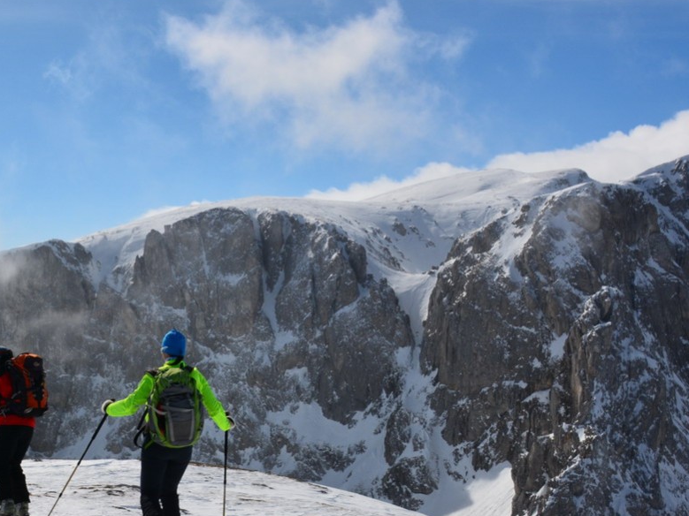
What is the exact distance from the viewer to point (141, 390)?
1294 cm

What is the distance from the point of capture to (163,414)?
1284 cm

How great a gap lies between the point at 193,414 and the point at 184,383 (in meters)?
0.45

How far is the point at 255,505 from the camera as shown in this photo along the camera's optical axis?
2091 cm

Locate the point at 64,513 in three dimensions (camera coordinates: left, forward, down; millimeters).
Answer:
(5056, 17088, 4640)

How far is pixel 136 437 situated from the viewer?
12510 mm

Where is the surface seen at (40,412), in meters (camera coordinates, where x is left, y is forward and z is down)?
(5.01, 15.57, 2.56)

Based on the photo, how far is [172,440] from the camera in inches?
505

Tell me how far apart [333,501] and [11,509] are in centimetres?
1091

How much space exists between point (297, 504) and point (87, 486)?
4.75m

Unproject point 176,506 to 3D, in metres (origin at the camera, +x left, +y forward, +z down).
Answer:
(2.32, 13.15, 3.44)

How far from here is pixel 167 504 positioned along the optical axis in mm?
12960

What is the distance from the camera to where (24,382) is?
15.4 m

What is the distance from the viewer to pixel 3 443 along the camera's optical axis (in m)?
15.1

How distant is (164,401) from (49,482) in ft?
33.7

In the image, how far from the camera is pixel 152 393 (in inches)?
508
